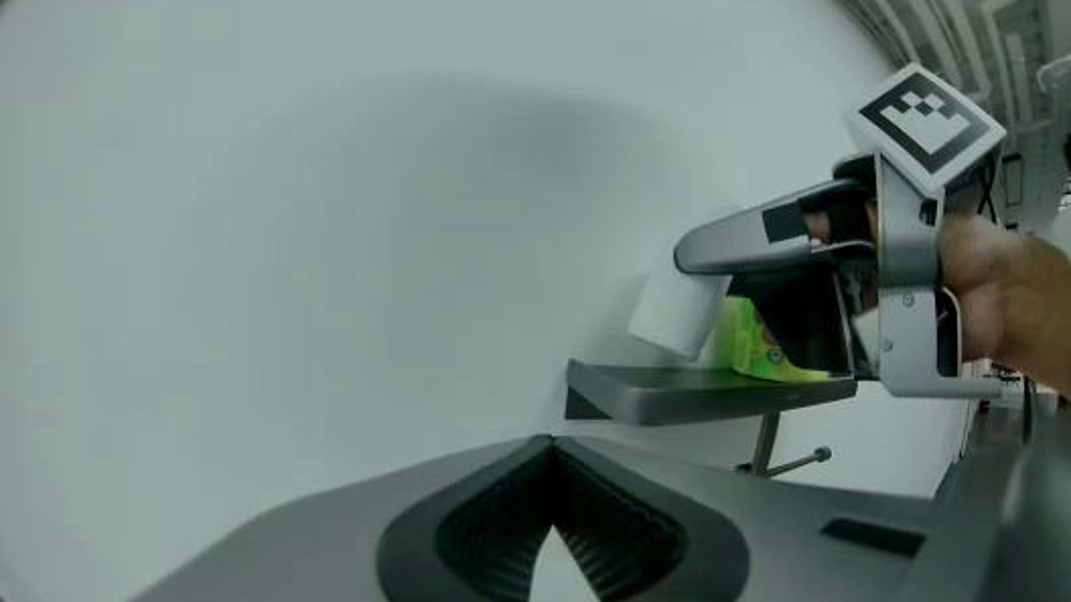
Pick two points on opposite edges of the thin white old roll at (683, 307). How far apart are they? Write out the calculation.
Real size ≈ 5.1 cm
Edge pixels: (644, 290), (715, 321)
Apparent size = √((715 - 644)² + (321 - 290)²) = 77 px
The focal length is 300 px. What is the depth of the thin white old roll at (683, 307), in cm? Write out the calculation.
Depth = focal length · real size / apparent size = 300 · 5.1 / 77 = 19.9 cm
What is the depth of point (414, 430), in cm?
20.4
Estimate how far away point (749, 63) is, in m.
0.328
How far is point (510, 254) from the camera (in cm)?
22.9
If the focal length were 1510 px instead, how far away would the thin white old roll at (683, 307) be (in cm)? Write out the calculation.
Depth = focal length · real size / apparent size = 1510 · 5.1 / 77 = 100.0 cm
